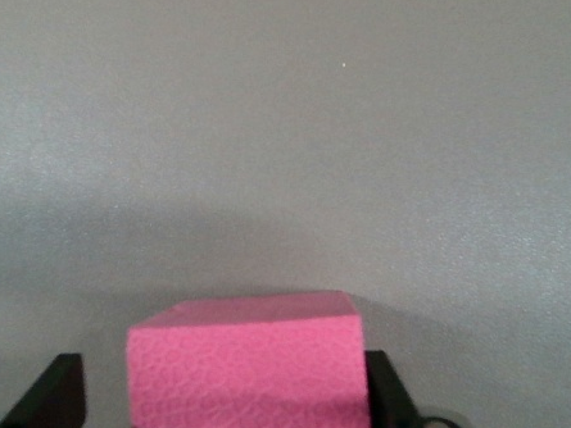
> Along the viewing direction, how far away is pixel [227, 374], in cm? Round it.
I'd say 13 centimetres.
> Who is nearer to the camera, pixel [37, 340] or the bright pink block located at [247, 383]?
The bright pink block located at [247, 383].
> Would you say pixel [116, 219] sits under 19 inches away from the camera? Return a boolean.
True
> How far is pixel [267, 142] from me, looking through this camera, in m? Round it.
0.19 metres.
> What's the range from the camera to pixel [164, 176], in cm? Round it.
It's roughly 19 centimetres from the lens.
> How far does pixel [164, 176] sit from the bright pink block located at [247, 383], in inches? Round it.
Around 4 inches.
